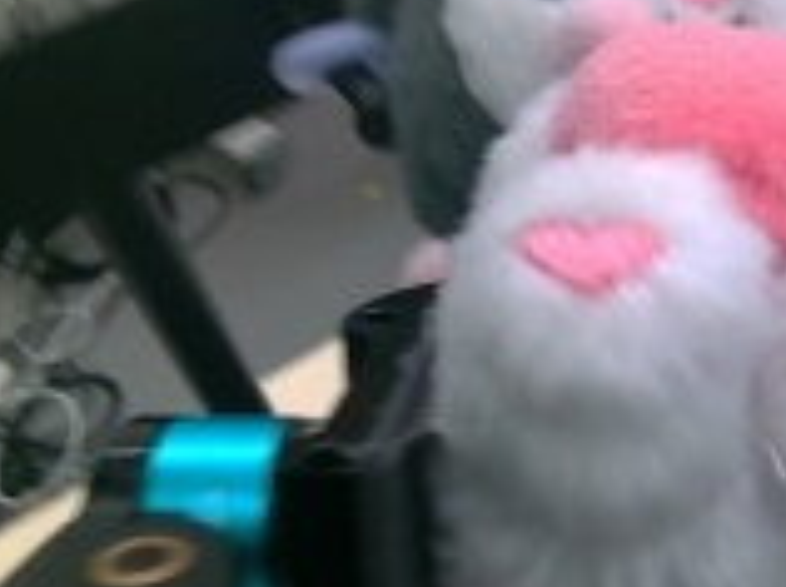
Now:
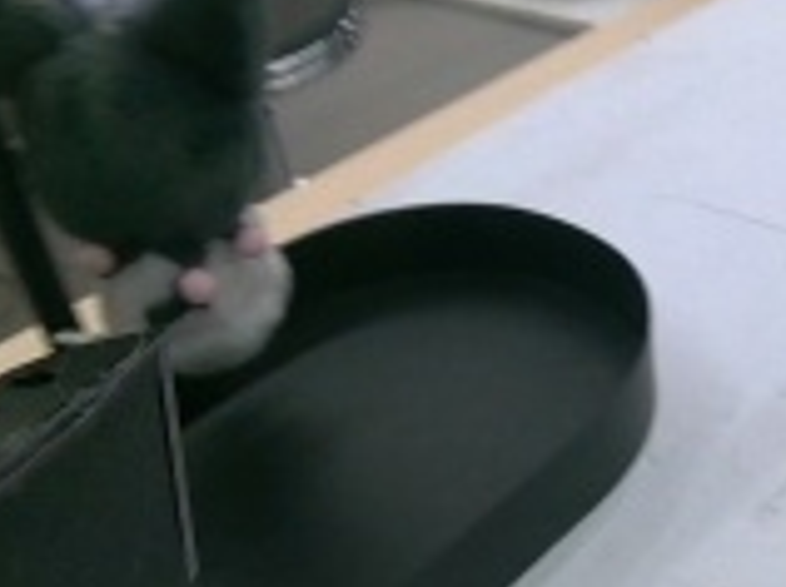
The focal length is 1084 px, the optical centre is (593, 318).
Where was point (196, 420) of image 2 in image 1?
out of view
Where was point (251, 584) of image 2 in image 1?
out of view
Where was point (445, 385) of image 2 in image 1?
out of view
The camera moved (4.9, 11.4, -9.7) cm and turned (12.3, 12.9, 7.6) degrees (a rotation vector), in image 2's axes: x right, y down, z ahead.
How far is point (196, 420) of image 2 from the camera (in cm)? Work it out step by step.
In image 1: out of view, so can't triangulate
Depth ≈ 35.2 cm
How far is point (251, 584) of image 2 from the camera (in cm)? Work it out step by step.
In image 1: out of view, so can't triangulate
Depth ≈ 29.4 cm
